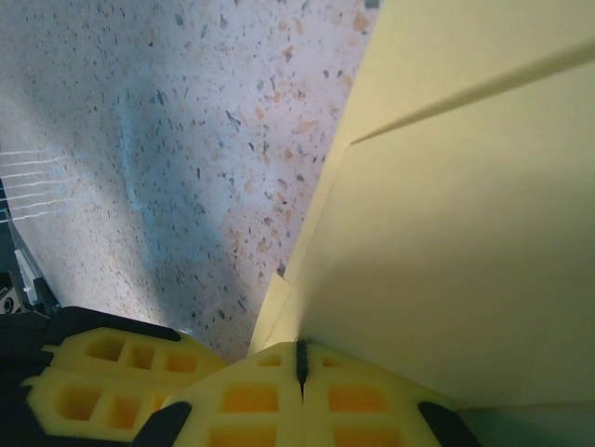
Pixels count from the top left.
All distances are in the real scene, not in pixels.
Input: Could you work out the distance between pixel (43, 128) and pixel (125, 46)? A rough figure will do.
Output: My estimate is 17 cm.
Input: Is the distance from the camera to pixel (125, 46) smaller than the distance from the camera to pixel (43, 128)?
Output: yes
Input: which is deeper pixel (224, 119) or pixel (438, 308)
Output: Looks like pixel (224, 119).
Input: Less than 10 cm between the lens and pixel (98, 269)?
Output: no
